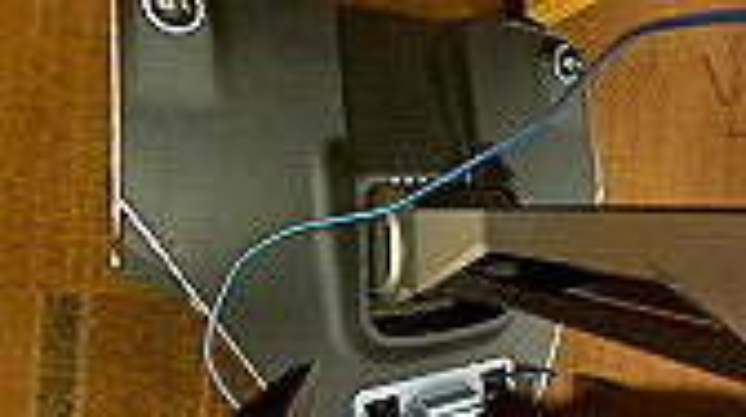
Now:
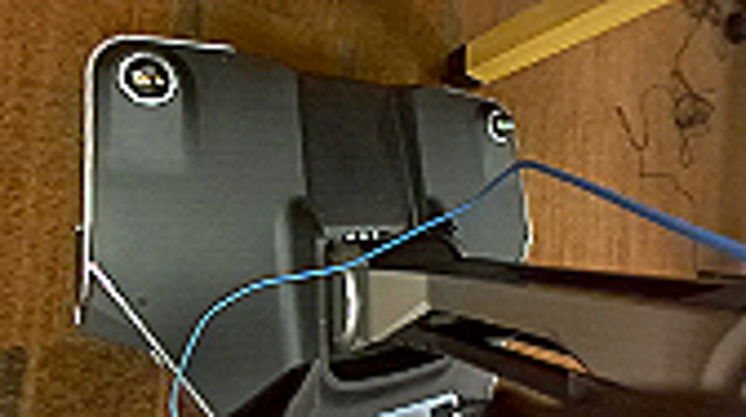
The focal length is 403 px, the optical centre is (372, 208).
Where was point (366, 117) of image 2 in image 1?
[413, 55]
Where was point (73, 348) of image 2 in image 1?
[122, 297]
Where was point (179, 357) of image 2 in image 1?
[214, 297]
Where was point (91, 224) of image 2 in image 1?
[120, 159]
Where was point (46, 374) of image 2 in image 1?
[97, 321]
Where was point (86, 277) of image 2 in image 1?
[117, 214]
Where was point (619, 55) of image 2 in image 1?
out of view
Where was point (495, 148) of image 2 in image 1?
[562, 90]
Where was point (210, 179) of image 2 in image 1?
[243, 116]
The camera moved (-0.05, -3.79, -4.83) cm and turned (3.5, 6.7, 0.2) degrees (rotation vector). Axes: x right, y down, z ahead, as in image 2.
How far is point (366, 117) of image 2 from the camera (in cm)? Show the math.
In image 1: (413, 55)
Lens distortion: small
Corrected for the turn = (413, 55) rotated by (-3.5, -6.7, -0.2) degrees = (365, 83)
Parallax in y = 83 − 117 = -34 px
Pixels from centre = 83 − 208 = -125 px
Depth = (focal length × move down − pixels from centre × move ahead) / parallax = (403 × (-3.79) − (-125) × (-4.83)) / (-34) = (-1527.37 − 603.75) / (-34) = -2131.12 / (-34) = 62.7 cm
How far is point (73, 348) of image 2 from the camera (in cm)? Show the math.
In image 1: (122, 297)
Lens distortion: small
Corrected for the turn = (122, 297) rotated by (-3.5, -6.7, -0.2) degrees = (47, 333)
Parallax in x = 47 − 73 = -26 px
Pixels from centre = 47 − 372 = -325 px
Depth = (focal length × move right − pixels from centre × move ahead) / parallax = (403 × (-0.05) − (-325) × (-4.83)) / (-26) = (-20.15 − 1569.75) / (-26) = -1589.9 / (-26) = 61.2 cm
